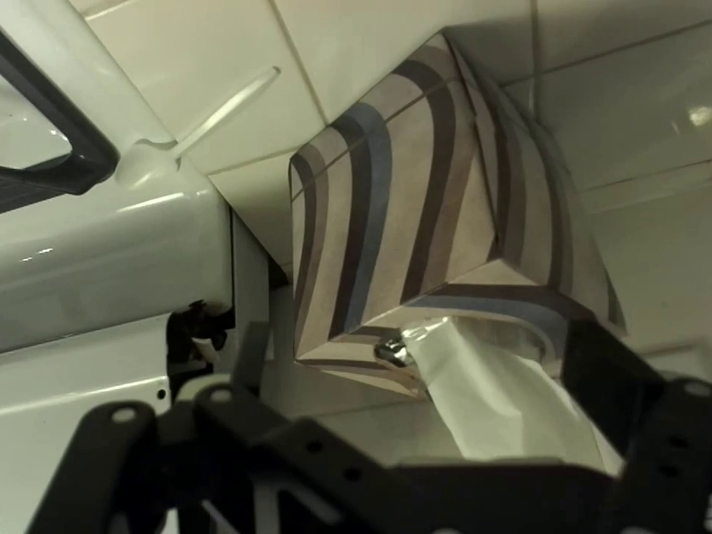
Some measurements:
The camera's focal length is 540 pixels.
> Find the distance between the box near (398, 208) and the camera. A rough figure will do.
24cm
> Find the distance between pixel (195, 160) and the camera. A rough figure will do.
32cm
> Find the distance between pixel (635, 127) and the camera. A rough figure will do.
33cm
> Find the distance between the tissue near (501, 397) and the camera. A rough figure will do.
22cm
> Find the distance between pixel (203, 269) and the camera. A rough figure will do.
35cm
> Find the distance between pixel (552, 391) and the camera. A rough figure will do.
25cm
